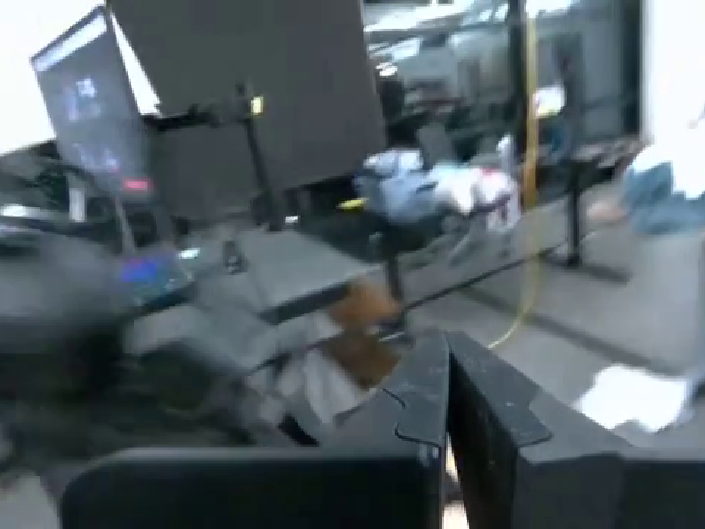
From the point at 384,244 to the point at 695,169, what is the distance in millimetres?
1388

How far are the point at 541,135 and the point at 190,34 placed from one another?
2590mm

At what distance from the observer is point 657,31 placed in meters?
3.445

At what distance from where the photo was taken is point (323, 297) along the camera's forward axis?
0.897 meters

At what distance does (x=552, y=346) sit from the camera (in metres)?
2.268

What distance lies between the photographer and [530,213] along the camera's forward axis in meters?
4.136

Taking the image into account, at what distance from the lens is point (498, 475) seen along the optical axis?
6.4cm

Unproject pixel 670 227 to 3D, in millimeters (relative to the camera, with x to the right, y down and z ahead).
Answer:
(1028, -122, 1431)

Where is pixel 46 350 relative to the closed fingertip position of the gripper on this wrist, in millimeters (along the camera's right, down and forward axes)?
(-154, 18, 112)

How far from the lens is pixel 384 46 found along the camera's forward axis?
3343mm

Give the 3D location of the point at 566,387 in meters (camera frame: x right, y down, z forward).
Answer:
(0.922, 0.530, 1.958)

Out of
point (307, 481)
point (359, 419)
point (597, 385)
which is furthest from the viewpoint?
point (597, 385)

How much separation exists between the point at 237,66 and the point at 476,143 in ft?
8.645

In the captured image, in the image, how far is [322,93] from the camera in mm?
1550

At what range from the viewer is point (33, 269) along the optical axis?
23.7 cm

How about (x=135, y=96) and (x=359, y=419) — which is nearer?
(x=359, y=419)

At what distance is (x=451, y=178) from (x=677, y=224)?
1047mm

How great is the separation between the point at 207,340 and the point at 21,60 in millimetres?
3206

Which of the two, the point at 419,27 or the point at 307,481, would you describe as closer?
the point at 307,481

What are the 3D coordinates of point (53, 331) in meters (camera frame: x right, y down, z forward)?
(-0.127, 0.029, 0.217)

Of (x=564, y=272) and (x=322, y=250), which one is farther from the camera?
(x=564, y=272)

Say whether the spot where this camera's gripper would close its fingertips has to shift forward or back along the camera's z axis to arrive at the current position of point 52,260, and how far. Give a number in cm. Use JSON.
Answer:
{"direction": "forward", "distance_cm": 13.6}

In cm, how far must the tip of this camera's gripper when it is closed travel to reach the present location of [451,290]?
314.0

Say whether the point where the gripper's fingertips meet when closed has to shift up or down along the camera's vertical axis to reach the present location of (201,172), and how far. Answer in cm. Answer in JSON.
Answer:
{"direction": "up", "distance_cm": 26.5}

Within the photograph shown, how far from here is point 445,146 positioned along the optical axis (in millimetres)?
2896

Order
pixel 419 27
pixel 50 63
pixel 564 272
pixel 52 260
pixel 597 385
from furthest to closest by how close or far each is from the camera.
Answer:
1. pixel 419 27
2. pixel 564 272
3. pixel 597 385
4. pixel 50 63
5. pixel 52 260

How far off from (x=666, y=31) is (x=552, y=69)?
2.880ft
